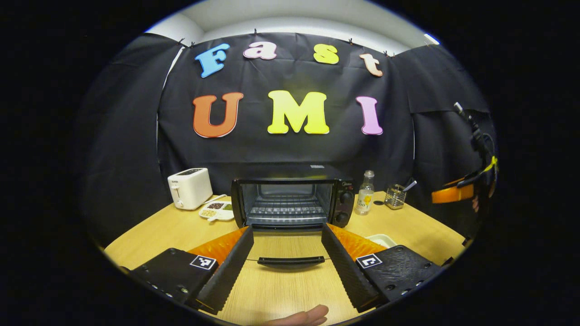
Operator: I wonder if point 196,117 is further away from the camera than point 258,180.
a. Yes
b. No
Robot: a.
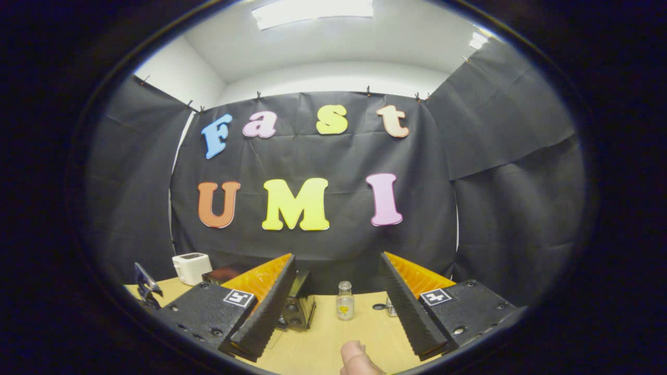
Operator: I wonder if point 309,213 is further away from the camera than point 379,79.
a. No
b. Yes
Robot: a.
